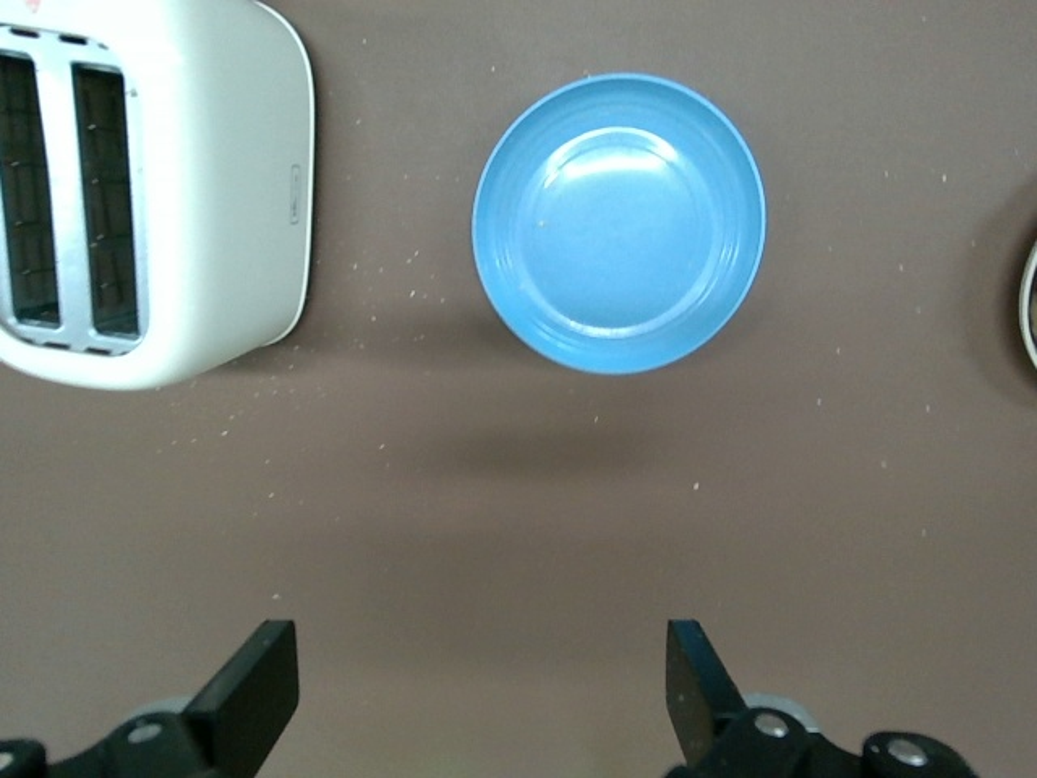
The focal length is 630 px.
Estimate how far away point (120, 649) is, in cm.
58.8
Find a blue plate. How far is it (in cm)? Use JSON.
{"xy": [621, 214], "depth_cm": 44.1}
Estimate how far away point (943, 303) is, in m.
0.45
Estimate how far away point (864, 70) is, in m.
0.41
